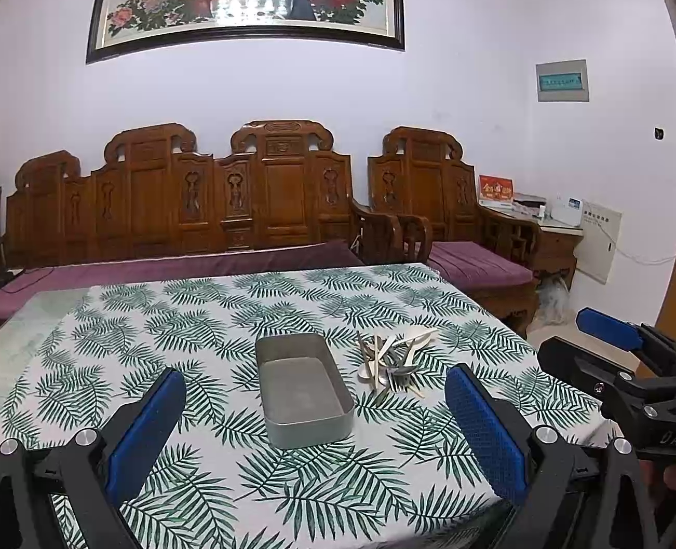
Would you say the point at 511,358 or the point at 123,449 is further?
the point at 511,358

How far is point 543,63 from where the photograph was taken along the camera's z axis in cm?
154.1

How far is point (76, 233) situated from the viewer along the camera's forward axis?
1.286 meters

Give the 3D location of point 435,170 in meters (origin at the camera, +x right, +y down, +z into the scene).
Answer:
(0.580, -0.605, 1.747)

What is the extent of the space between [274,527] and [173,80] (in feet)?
5.988

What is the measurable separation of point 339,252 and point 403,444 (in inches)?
45.54

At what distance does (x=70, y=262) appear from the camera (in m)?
1.294

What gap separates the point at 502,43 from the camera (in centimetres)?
159.2

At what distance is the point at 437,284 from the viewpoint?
36.57 inches

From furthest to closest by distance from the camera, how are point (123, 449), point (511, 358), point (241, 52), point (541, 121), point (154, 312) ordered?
point (541, 121), point (241, 52), point (154, 312), point (511, 358), point (123, 449)

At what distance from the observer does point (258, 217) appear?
1.542 m

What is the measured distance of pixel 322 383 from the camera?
51.2 cm

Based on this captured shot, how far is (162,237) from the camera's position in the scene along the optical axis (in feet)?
4.666

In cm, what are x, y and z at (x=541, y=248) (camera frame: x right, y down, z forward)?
(102.3, -13.3, 136.6)

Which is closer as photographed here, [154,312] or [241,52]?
[154,312]

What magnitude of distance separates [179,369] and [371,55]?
1.777m

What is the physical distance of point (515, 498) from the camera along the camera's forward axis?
0.191 ft

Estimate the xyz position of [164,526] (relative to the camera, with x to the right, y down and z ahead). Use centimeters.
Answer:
(-19.2, 29.0, 23.8)

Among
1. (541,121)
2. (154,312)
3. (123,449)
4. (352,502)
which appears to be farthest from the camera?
(541,121)

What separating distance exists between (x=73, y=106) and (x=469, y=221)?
245.4cm

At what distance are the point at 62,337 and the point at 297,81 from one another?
1.552 metres

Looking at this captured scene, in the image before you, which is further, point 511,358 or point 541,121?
point 541,121

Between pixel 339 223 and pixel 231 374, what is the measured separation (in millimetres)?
1225
